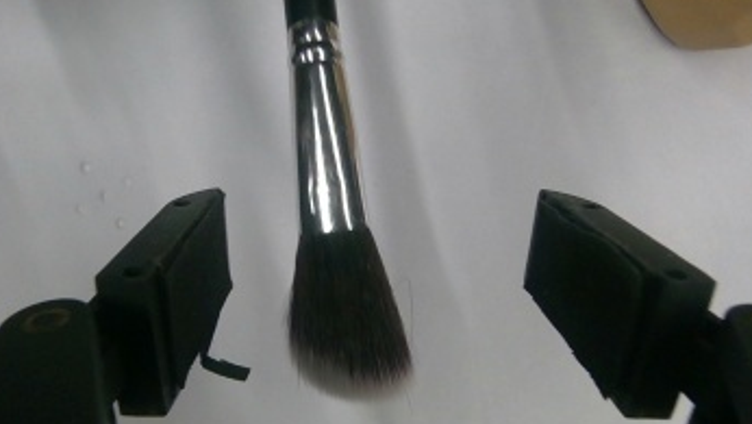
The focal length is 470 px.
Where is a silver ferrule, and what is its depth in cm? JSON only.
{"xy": [327, 144], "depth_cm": 9.1}
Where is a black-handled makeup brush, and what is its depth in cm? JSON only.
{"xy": [348, 344], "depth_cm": 9.6}
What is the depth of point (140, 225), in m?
0.166
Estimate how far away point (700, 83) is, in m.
0.171
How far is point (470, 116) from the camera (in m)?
0.168
